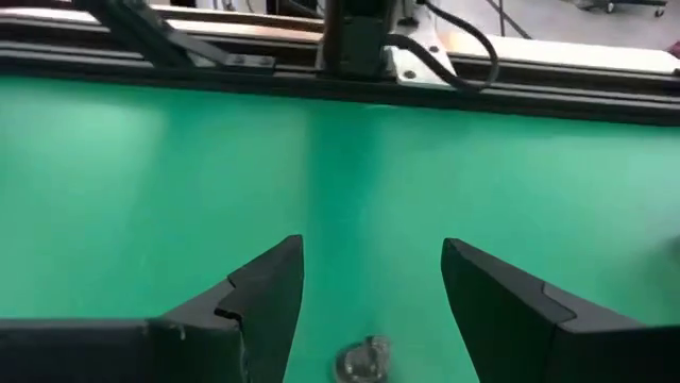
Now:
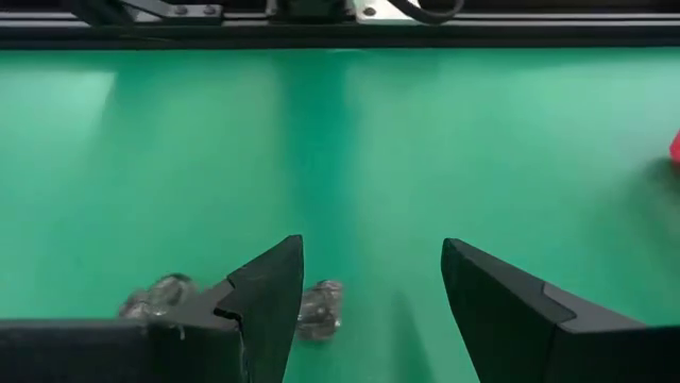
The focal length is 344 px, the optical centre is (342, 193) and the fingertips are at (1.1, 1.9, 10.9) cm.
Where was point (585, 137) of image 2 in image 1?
[608, 209]
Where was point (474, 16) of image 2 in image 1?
[506, 86]
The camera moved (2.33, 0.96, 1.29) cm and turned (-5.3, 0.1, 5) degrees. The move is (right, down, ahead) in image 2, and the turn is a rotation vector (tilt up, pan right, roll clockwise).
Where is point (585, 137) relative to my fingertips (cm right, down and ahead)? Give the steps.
Match in image 1: (608, 209)
Lens distortion: small
With the camera's turn undone = (608, 209) rotated by (5.3, -0.1, -5) degrees = (607, 154)
Shift in x = 607 - 585 = 22 px
Pixels from centre = 607 - 342 = 265 px
Depth = (focal length * move right - pixels from centre * move ahead) / shift = (344 * 2.33 - 265 * 1.29) / 22 = (801.52 - 341.85) / 22 = 459.67 / 22 = 20.9 cm
Right of the camera: about 15.0 cm
Down from the camera: about -3.4 cm
Offset = (right, down, depth) - fingertips = (15.0, -3.4, 20.9) - (1.1, 1.9, 10.9) = (13.9, -5.3, 10.0) cm
Between the fingers? no
